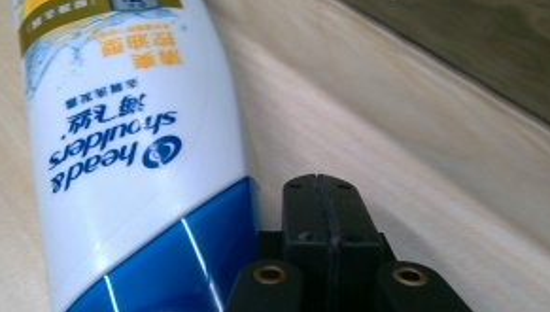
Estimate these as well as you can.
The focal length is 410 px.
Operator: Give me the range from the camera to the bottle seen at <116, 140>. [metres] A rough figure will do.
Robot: 0.11
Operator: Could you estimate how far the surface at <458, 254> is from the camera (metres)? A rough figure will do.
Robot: 0.11
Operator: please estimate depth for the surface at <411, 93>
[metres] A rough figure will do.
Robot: 0.14
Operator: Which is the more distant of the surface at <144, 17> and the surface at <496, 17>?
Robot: surface at <144, 17>
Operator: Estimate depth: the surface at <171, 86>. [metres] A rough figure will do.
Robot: 0.12
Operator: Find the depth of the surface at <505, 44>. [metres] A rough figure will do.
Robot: 0.11
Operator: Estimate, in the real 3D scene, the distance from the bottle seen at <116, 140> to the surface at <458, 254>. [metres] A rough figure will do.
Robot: 0.10
